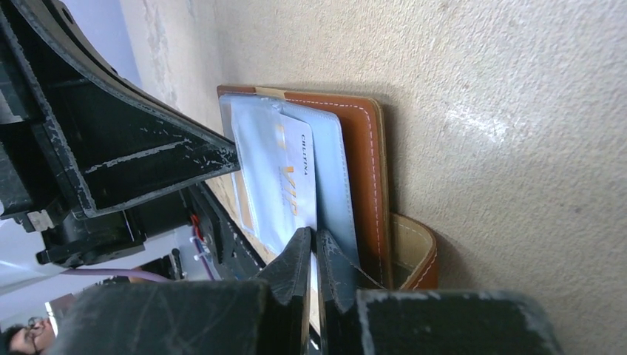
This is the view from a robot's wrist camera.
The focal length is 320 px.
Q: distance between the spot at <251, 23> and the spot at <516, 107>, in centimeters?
Just about 13.5 cm.
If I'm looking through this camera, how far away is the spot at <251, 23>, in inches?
Depth: 6.4 in.
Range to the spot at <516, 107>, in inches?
Maybe 2.9 in.
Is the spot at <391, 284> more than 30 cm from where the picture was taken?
No
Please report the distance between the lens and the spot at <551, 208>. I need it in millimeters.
73 mm from the camera.
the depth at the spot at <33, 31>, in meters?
The depth is 0.131 m.
